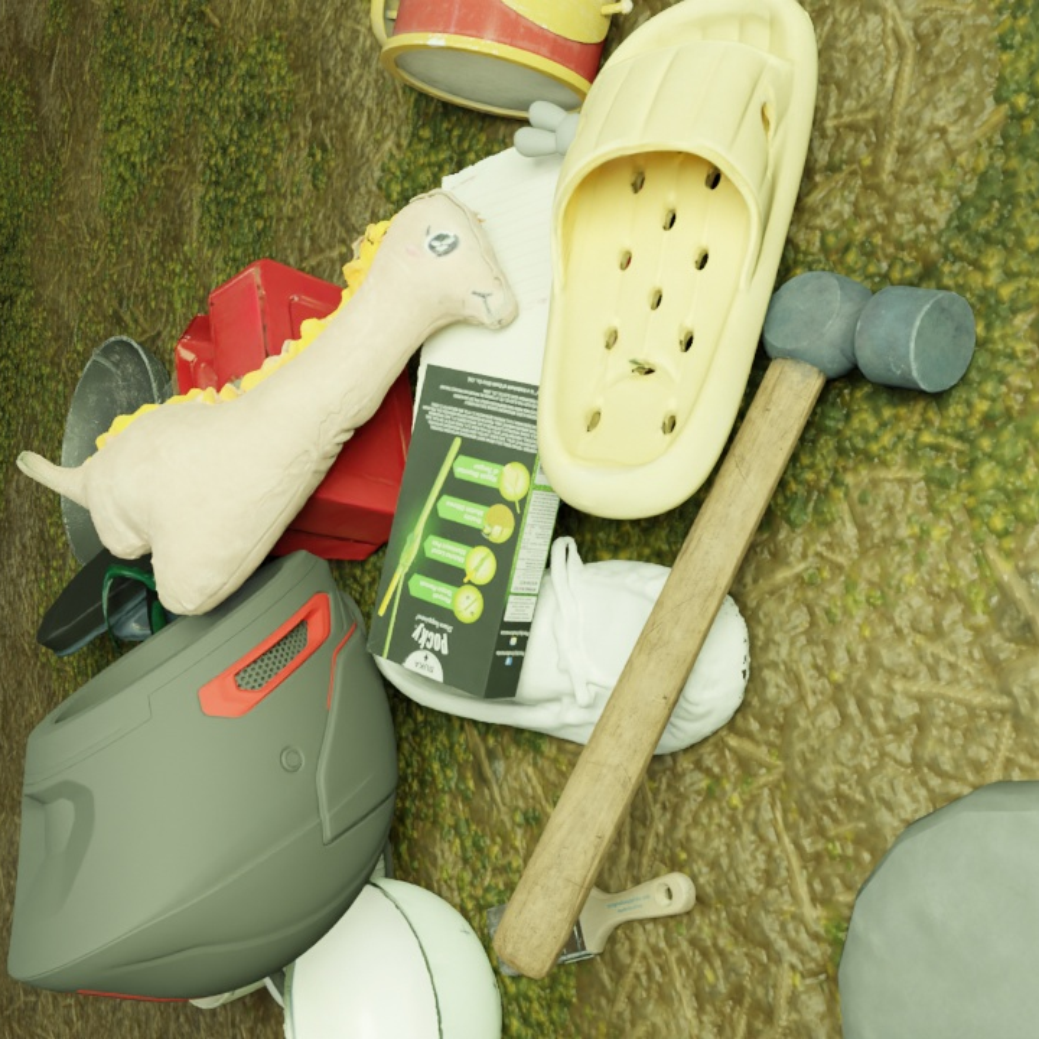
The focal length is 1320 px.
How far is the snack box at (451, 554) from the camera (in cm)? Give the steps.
Edges: (504, 378), (439, 683)
Actual size parallel to the image plane ~ 15.2 cm
Size in the image = sqrt((504 - 439)**2 + (683 - 378)**2) = 312 px
Distance from the camera = focal length * actual size / size in the image = 1320 * 15.2 / 312 = 64.3 cm
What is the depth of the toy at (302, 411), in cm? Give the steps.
Edges: (100, 540), (507, 278)
Actual size parallel to the image plane ~ 25.8 cm
Size in the image = sqrt((507 - 100)**2 + (540 - 278)**2) = 484 px
Distance from the camera = focal length * actual size / size in the image = 1320 * 25.8 / 484 = 70.4 cm
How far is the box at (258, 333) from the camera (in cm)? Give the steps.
Edges: (235, 274), (386, 543)
Actual size parallel to the image plane ~ 18.9 cm
Size in the image = sqrt((386 - 235)**2 + (543 - 274)**2) = 308 px
Distance from the camera = focal length * actual size / size in the image = 1320 * 18.9 / 308 = 81.0 cm
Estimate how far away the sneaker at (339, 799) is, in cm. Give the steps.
Edges: (331, 593), (334, 1007)
Actual size parallel to the image plane ~ 26.4 cm
Size in the image = sqrt((334 - 331)**2 + (1007 - 593)**2) = 414 px
Distance from the camera = focal length * actual size / size in the image = 1320 * 26.4 / 414 = 84.2 cm
